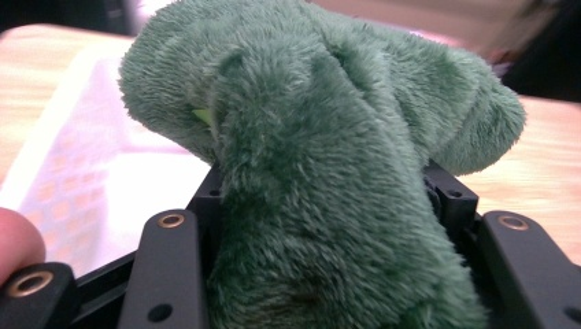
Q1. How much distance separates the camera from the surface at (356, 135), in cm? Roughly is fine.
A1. 7 centimetres from the camera.

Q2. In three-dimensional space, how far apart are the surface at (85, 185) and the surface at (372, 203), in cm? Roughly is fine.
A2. The distance is about 17 centimetres.

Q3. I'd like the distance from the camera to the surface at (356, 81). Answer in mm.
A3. 75 millimetres.

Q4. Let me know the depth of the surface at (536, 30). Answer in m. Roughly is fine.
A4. That's 1.41 metres.

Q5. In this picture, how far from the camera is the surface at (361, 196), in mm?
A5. Approximately 63 millimetres.

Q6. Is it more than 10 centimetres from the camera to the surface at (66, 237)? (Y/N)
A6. Y

